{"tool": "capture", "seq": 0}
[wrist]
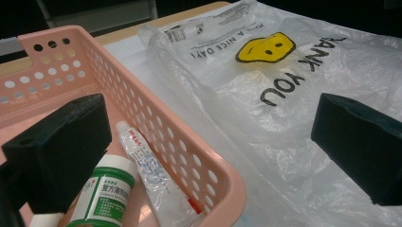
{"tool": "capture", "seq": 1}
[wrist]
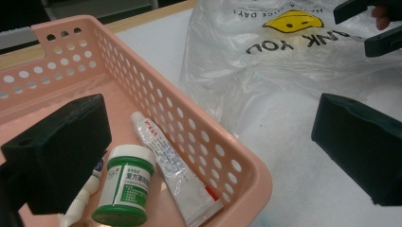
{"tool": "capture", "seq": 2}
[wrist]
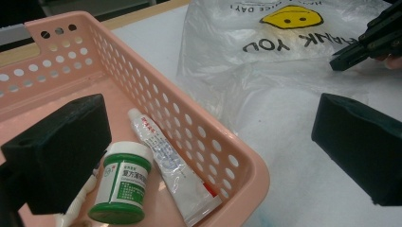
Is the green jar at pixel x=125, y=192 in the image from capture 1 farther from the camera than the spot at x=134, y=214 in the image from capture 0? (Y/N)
N.
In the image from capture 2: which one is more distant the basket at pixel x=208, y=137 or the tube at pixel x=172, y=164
tube
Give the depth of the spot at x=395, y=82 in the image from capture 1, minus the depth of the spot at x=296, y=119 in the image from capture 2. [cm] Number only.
4.8
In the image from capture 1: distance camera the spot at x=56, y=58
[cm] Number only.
25.3
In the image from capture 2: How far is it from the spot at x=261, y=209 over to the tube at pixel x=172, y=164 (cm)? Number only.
8.5
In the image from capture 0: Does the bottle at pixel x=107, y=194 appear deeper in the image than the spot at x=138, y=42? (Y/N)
N.
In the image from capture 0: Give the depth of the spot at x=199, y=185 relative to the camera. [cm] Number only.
14.6
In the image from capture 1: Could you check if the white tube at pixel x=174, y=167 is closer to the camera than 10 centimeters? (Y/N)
N.
